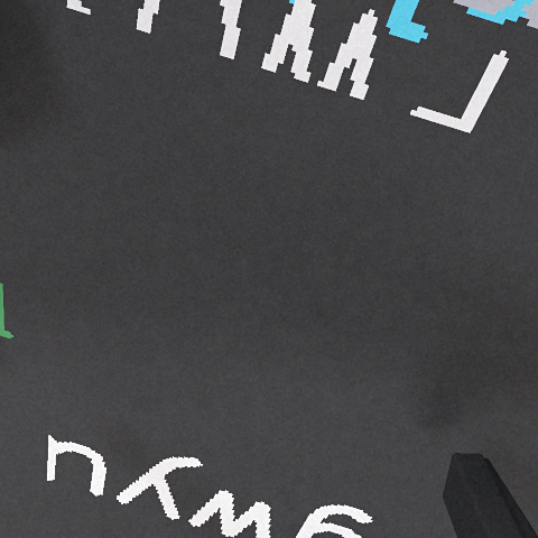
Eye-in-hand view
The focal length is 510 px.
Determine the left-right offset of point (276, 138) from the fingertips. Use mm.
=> 12mm right
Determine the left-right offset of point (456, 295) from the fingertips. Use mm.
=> 45mm right
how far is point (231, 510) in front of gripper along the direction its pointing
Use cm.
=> 2.5cm
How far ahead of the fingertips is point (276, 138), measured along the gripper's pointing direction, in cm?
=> 1.2cm
